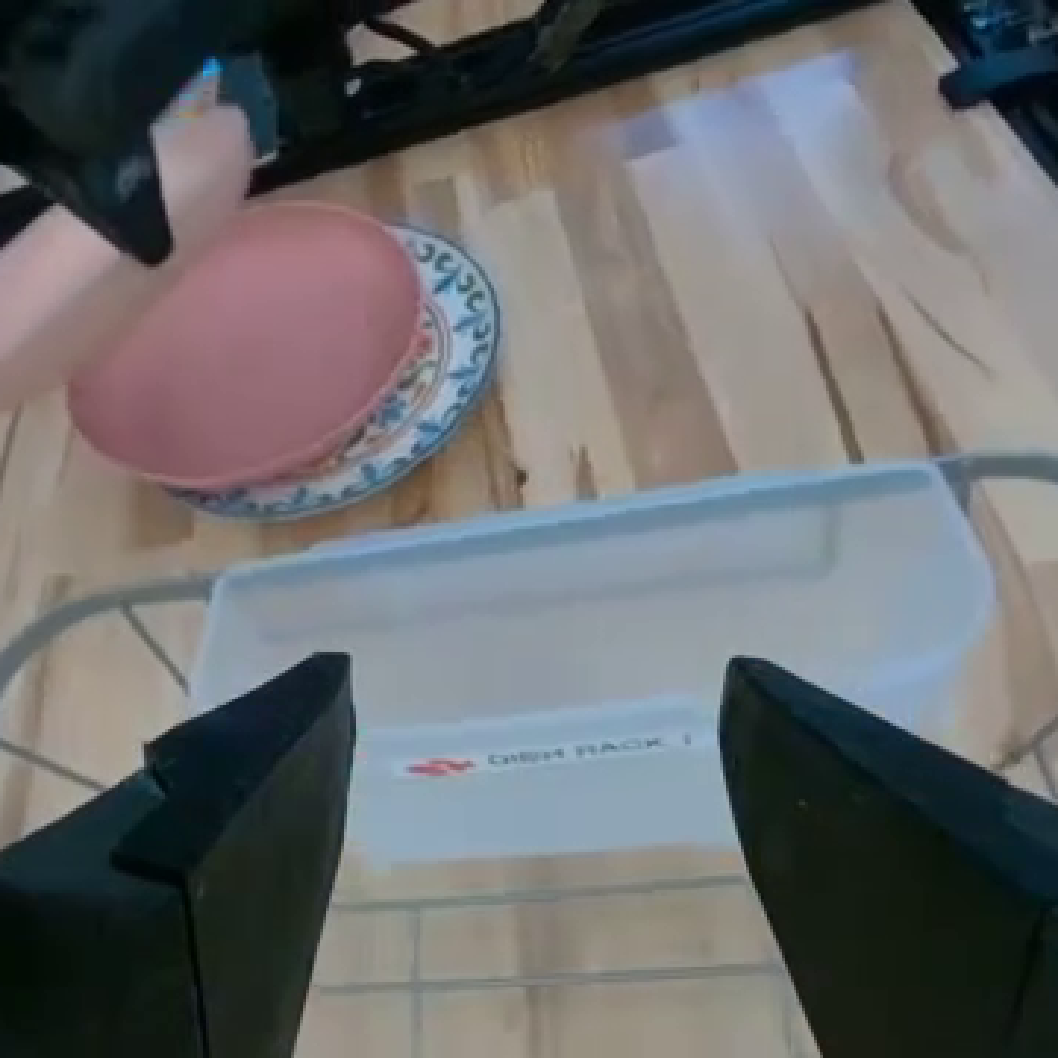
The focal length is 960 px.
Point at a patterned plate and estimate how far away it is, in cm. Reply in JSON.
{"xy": [445, 380], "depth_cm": 48.5}
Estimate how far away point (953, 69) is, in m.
0.51
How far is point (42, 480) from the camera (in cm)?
54.9
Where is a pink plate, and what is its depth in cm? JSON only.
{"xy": [248, 377], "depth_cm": 54.6}
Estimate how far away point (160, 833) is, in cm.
6.5
